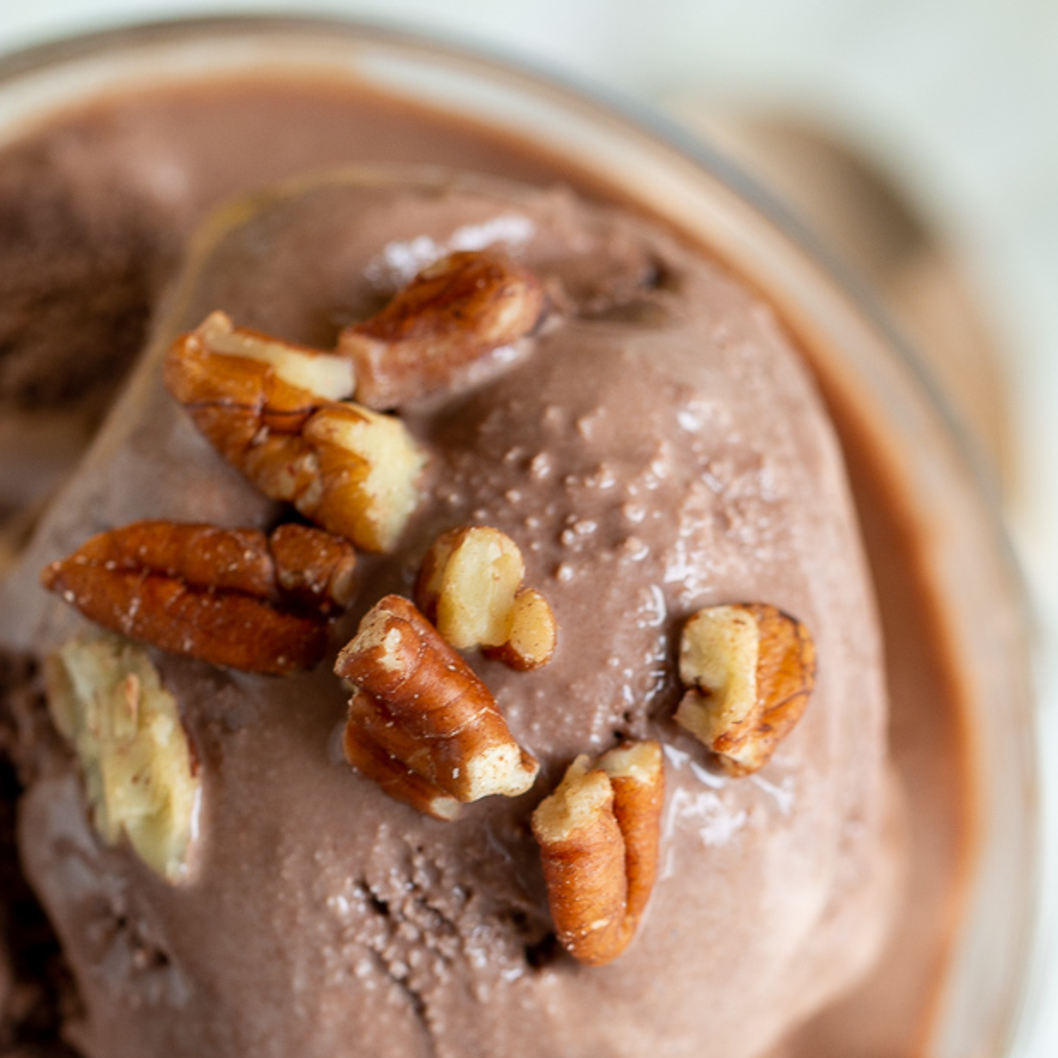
Query: depth of the ice cream scoop with ridges @ column 429, row 930
Answer in m. Return JSON.
Result: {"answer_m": 0.124}
Query: Say the depth of the pecan piece @ column 189, row 595. Answer in m. Return JSON.
Result: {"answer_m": 0.121}
Query: What's the camera's distance to the light beige nut fragment @ column 297, row 429? Answer in m. Return JSON.
Result: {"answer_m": 0.121}
Query: what depth is the surface at column 654, row 736 at
Answer in m. Return JSON.
Result: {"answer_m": 0.121}
Query: Assess if the surface at column 955, row 736 is at a larger distance from the camera than the surface at column 136, row 707. Return JSON.
Result: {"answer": true}
